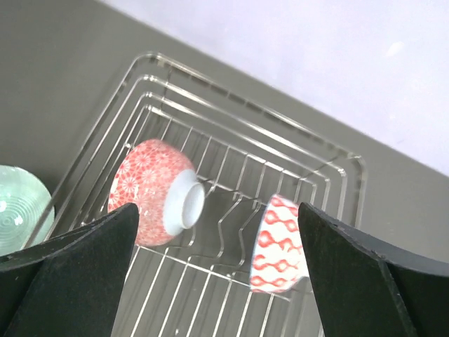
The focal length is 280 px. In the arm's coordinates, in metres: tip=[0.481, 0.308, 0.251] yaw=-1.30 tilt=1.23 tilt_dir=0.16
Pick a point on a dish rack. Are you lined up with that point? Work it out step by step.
Dish rack: at (231, 95)
Where the gripper would land if it went straight down: (176, 235)
Error right in the image ~ 0.088 m
Error up in the image ~ 0.235 m
Image right, in the arm's axes = (cos(yaw), sin(yaw)) = (cos(-1.30), sin(-1.30)) = (0.267, -0.964)
Image up, in the arm's axes = (-sin(yaw), cos(yaw)) = (0.964, 0.267)
Move = error right * image right + error up * image up = 0.088 * (0.267, -0.964) + 0.235 * (0.964, 0.267) = (0.250, -0.022) m
Target = tip + move = (0.481, 0.308) + (0.250, -0.022) = (0.731, 0.286) m
Distance to move = sqrt(0.250**2 + (-0.022)**2) = 0.251 m
Lined up (within 0.02 m)? 0.251 >= 0.02, so no
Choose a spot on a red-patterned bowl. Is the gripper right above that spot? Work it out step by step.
Red-patterned bowl: at (280, 246)
Where the gripper would land if it went straight down: (176, 235)
Error right in the image ~ 0.099 m
Error up in the image ~ -0.011 m
Image right, in the arm's axes = (cos(yaw), sin(yaw)) = (cos(-1.30), sin(-1.30)) = (0.267, -0.964)
Image up, in the arm's axes = (-sin(yaw), cos(yaw)) = (0.964, 0.267)
Move = error right * image right + error up * image up = 0.099 * (0.267, -0.964) + (-0.011) * (0.964, 0.267) = (0.016, -0.098) m
Target = tip + move = (0.481, 0.308) + (0.016, -0.098) = (0.497, 0.210) m
Distance to move = sqrt(0.016**2 + (-0.098)**2) = 0.099 m
Lined up (within 0.02 m)? 0.099 >= 0.02, so no
